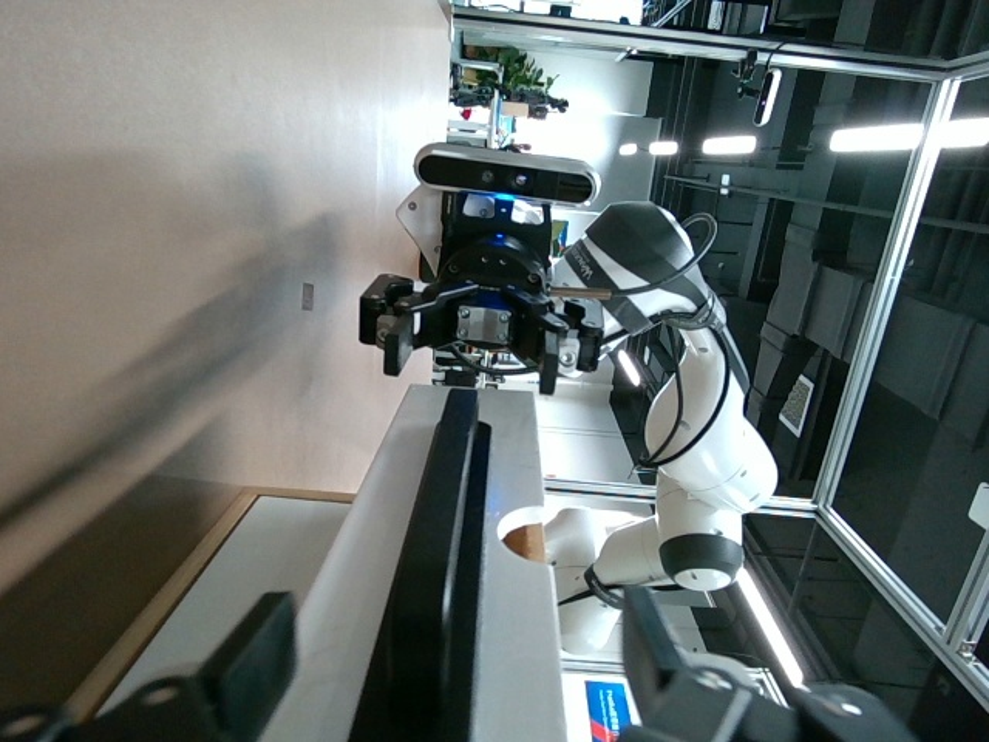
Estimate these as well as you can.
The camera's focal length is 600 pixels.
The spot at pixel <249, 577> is 41 mm above the table.
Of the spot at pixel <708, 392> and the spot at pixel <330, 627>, the spot at pixel <708, 392> is higher.
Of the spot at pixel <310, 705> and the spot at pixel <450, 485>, the spot at pixel <310, 705> is lower.
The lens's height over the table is 165 mm.
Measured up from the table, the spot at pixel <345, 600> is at 127 mm.
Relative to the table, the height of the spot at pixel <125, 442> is 0 mm.
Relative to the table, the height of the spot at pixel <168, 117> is 0 mm.
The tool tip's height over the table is 163 mm.
